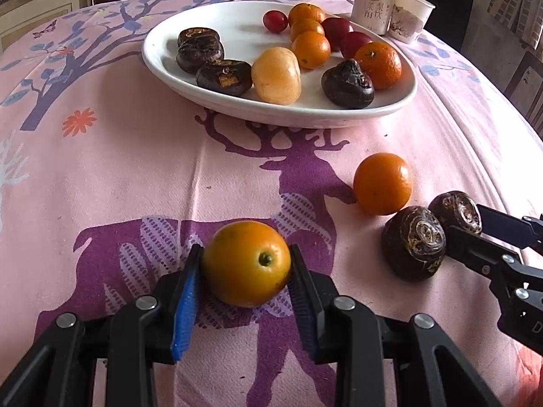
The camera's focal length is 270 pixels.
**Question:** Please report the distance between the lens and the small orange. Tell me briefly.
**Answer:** That's 9.2 centimetres.

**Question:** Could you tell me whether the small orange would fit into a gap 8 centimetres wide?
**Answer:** Yes

